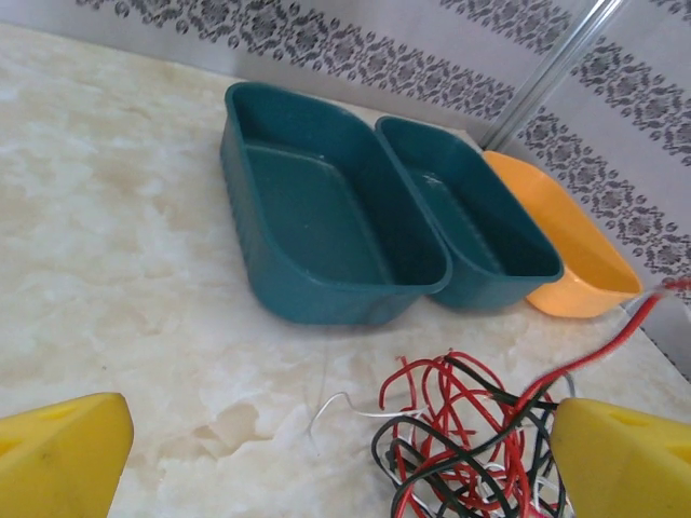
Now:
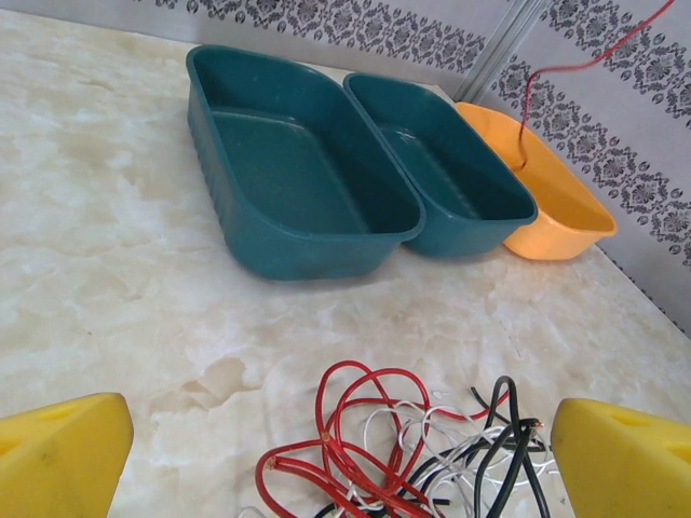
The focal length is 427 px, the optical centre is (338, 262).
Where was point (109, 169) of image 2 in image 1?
[139, 197]
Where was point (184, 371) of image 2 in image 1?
[196, 415]
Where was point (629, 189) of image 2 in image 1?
[655, 249]
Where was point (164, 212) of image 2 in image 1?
[189, 244]
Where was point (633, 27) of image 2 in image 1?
[664, 89]
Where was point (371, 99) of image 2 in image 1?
[401, 142]
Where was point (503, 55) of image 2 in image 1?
[532, 106]
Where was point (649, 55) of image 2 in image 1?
[680, 118]
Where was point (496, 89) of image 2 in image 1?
[522, 137]
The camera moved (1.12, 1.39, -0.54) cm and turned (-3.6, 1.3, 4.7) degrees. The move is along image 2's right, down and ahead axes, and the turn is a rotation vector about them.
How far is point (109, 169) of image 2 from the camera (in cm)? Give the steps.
Same point in image 1: (139, 197)
Lens distortion: small
Without the rotation = (139, 197) rotated by (3.6, -1.3, -4.7) degrees = (119, 186)
Parallax in y = 186 - 169 = 17 px
Pixels from centre = 186 - 262 = -76 px
Depth = (focal length * move down - pixels from centre * move ahead) / parallax = (427 * 1.39 - (-76) * (-0.54)) / 17 = (593.53 - 41.04) / 17 = 552.49 / 17 = 32.5 cm
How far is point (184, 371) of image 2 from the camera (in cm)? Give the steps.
Same point in image 1: (196, 415)
Lens distortion: small
Without the rotation = (196, 415) rotated by (3.6, -1.3, -4.7) degrees = (200, 398)
Parallax in y = 398 - 371 = 27 px
Pixels from centre = 398 - 262 = 136 px
Depth = (focal length * move down - pixels from centre * move ahead) / parallax = (427 * 1.39 - 136 * (-0.54)) / 27 = (593.53 - (-73.44)) / 27 = 666.97 / 27 = 24.7 cm
